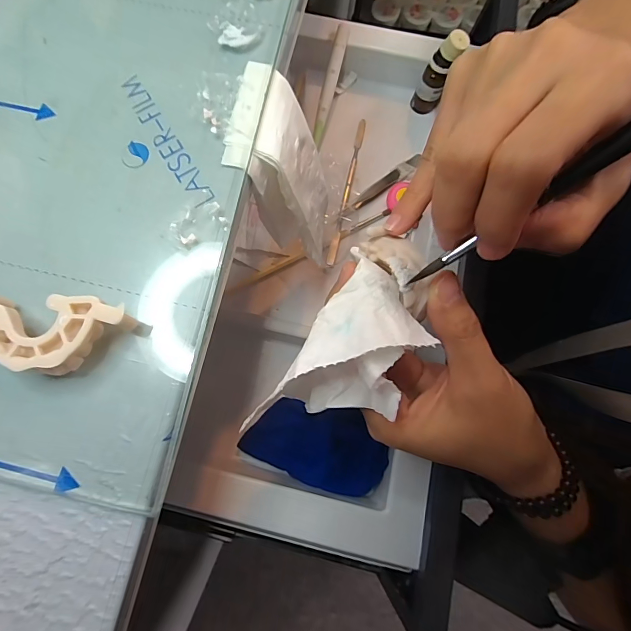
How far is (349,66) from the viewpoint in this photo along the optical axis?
380 mm

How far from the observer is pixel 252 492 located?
0.896ft

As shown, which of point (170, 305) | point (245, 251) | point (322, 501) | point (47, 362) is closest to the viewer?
point (47, 362)

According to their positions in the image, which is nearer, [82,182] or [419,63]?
[82,182]

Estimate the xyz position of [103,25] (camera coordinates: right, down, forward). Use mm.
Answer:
(-109, -149, 181)

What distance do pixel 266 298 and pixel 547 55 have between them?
0.824 ft

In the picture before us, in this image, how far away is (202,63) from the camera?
0.579ft

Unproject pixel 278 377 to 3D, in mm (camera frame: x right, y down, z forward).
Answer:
(-33, 53, 332)

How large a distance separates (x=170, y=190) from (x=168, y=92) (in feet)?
0.166

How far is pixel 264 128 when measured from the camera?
174 millimetres

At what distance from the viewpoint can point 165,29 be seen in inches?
7.14

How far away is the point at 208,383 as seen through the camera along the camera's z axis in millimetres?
315

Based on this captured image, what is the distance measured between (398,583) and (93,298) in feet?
0.855

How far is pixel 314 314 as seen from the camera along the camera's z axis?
1.111 ft

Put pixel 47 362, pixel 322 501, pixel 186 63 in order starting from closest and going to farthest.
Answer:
pixel 47 362
pixel 186 63
pixel 322 501

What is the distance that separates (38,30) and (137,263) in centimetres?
13.9

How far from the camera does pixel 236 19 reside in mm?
183

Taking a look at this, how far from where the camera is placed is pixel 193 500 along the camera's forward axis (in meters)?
0.267

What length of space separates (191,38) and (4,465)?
0.682 feet

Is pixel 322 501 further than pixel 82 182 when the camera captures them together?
Yes

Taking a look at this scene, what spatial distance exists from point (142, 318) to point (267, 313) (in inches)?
7.28

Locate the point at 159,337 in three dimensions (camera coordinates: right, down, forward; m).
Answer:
(-0.064, 0.009, 0.152)

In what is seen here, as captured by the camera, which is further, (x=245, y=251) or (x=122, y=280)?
(x=245, y=251)
